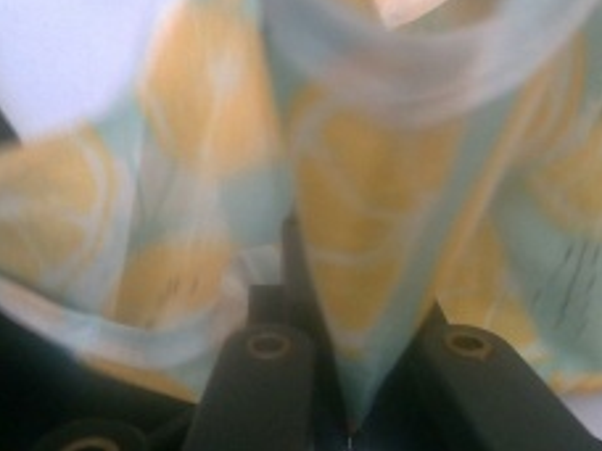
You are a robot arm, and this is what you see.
Operator: distance from camera to the spot at pixel (397, 220)? Use millimetres. A rough figure will do. Just the number.
Robot: 107
Operator: Which is closer to where the photo was taken from, the spot at pixel (27, 125) or the spot at pixel (357, 46)?
Robot: spot at pixel (357, 46)
Operator: From the camera's viewpoint, is the spot at pixel (413, 214) closer in than the spot at pixel (80, 117)?
Robot: Yes.
Operator: If I'm looking through this camera, how far away is the spot at pixel (48, 212)? Use millimetres. A rough figure will do. Just the number.
Robot: 141
Operator: how far away is the spot at pixel (48, 212) from the spot at pixel (80, 117)
Use millimetres. A rough figure will do. Just the number.
Robot: 37
